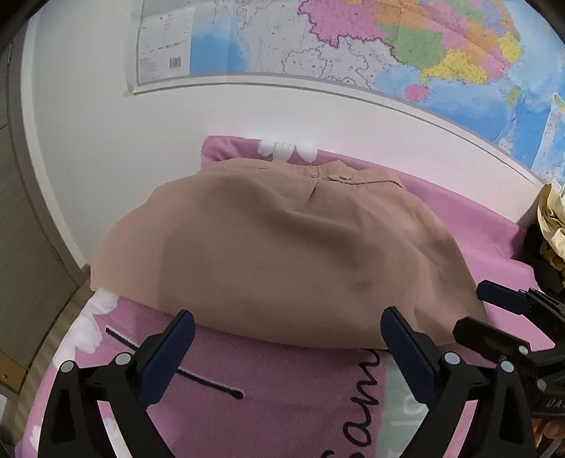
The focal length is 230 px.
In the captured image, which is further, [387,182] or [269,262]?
[387,182]

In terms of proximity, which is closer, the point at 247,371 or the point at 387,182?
the point at 247,371

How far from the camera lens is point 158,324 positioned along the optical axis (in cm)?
14.5

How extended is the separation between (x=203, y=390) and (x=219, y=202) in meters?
0.159

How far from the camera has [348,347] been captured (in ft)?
0.447

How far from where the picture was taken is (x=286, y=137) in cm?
34.6

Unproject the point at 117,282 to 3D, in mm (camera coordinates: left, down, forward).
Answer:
(141, 43, 157)

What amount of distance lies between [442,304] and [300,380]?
127 millimetres

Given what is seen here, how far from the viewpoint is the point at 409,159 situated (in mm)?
315

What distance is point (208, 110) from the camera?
345mm

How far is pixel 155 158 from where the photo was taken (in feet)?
1.427

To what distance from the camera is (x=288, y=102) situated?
31.1 cm

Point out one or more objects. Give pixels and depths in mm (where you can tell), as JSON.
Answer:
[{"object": "yellowish garment", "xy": [559, 232]}, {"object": "pink blanket", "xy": [286, 392], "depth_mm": 119}, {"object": "folded shirt", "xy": [286, 258], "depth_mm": 164}, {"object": "white wall", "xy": [99, 146], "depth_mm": 448}, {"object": "map", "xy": [361, 38]}]

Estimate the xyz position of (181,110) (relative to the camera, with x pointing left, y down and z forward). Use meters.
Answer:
(0.184, -0.220, 0.354)

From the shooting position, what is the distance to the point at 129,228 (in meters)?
0.191

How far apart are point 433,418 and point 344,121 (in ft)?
1.145

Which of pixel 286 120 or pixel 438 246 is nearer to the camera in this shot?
pixel 438 246

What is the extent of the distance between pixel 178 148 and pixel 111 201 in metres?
0.366
